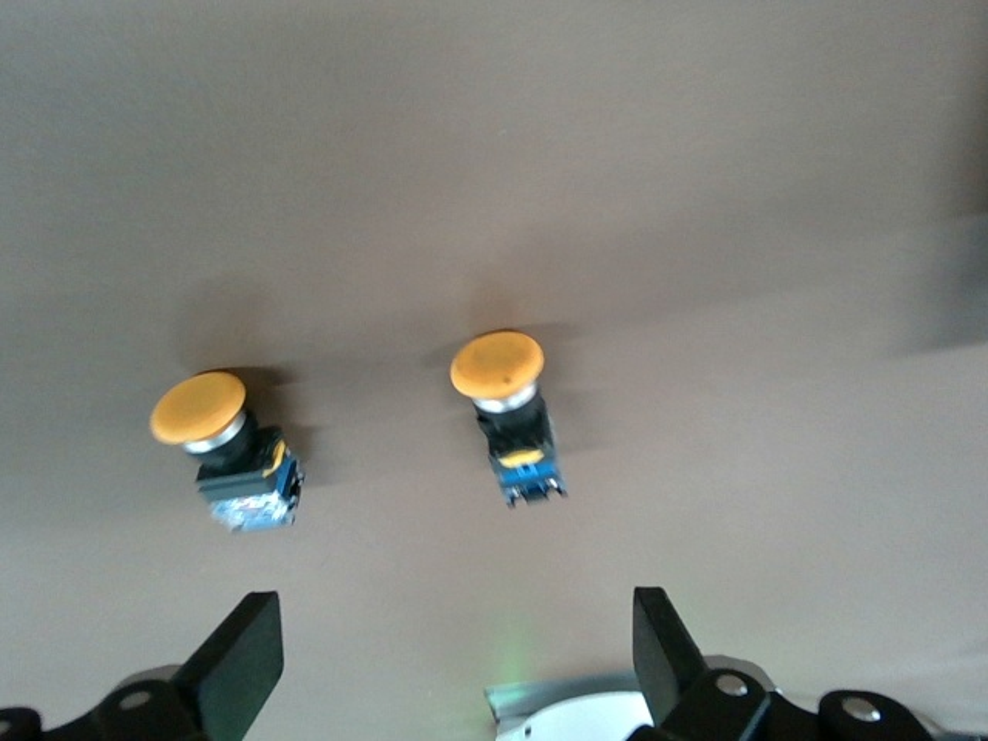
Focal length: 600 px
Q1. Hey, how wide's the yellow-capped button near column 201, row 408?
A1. Somewhere near 4.0 cm.

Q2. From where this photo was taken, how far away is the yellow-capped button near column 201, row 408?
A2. I'd estimate 25.2 cm.

